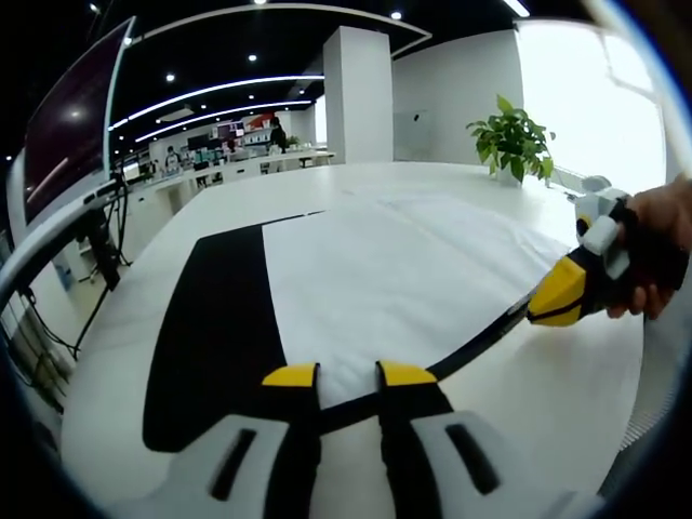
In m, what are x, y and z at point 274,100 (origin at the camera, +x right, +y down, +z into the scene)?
(-2.152, -4.625, 5.161)

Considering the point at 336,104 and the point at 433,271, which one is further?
the point at 336,104

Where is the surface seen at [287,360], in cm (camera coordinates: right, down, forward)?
(-3.8, 6.2, 12.6)

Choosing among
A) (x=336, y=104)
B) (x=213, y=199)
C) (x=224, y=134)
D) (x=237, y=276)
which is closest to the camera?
(x=237, y=276)

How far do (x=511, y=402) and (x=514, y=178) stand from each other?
0.888 metres

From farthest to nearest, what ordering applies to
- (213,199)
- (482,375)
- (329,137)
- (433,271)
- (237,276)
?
1. (329,137)
2. (213,199)
3. (237,276)
4. (433,271)
5. (482,375)

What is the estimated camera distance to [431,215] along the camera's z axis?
30.9cm

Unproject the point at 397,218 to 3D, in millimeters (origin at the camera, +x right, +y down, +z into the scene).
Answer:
(67, -56, 305)

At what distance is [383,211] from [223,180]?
2.158m

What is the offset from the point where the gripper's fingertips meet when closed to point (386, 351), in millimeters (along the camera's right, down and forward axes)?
(20, -3, 13)

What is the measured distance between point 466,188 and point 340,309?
1.873ft

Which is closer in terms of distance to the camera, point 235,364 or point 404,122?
point 235,364

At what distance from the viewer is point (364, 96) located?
233.6cm

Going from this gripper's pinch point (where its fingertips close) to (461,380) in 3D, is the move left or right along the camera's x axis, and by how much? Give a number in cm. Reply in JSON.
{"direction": "right", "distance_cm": 6.3}

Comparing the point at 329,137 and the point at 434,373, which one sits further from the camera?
the point at 329,137

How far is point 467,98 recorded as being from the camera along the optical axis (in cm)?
205.2

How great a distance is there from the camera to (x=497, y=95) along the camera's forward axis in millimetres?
634

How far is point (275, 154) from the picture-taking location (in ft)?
9.236

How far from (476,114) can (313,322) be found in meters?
3.058

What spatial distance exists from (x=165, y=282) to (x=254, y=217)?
0.673 feet

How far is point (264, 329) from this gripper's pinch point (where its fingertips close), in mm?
74

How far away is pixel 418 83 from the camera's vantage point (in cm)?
263.0

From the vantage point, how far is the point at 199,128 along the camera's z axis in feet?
15.465

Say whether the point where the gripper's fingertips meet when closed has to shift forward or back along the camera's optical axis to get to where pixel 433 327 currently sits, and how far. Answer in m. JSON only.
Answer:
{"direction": "forward", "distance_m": 0.026}

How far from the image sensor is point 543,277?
0.165m

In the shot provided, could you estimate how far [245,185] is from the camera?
0.706m
